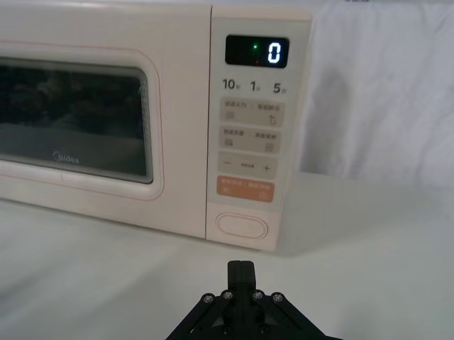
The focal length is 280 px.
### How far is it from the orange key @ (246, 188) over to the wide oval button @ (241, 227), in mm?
around 49 mm

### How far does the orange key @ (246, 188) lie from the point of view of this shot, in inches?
around 11.3 in

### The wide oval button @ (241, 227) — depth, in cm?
around 30.8 cm

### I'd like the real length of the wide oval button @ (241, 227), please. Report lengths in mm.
around 58 mm

